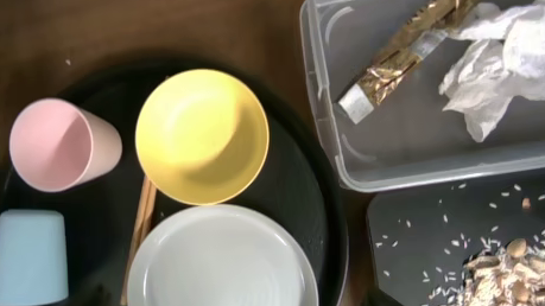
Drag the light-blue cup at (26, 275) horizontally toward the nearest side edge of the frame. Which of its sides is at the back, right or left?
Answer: Right.
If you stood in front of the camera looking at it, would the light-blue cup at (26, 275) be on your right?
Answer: Yes.
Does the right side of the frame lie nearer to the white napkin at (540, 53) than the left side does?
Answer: Yes.
